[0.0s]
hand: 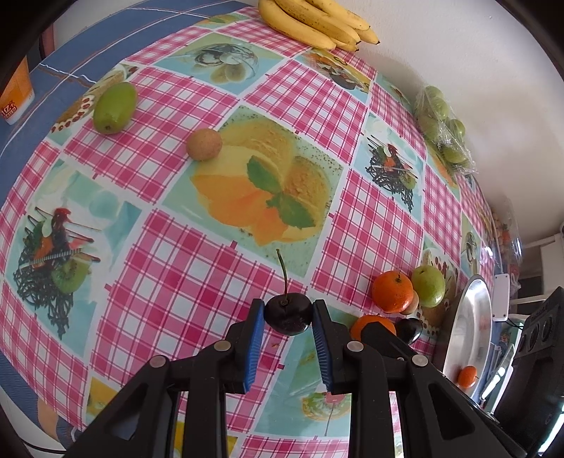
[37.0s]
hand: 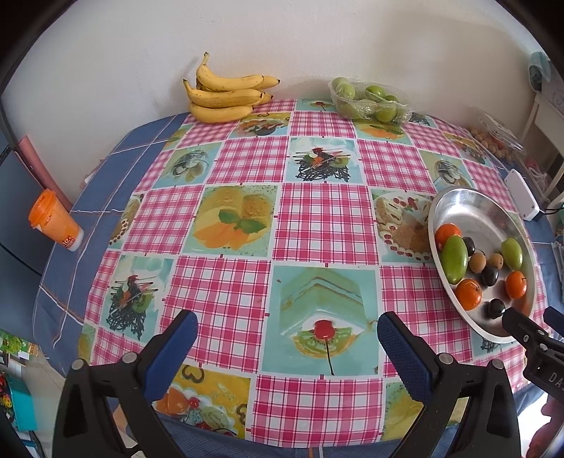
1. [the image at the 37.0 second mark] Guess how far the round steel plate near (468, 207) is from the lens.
25.5 centimetres.
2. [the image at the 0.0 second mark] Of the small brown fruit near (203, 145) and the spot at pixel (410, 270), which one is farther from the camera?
The spot at pixel (410, 270).
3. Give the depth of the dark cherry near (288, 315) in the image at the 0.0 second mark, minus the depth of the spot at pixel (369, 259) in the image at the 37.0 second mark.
-12.8 centimetres.
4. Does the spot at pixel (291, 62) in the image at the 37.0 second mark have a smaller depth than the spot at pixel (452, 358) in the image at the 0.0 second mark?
No.
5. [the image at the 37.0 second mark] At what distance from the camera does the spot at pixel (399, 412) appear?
14.9 centimetres.
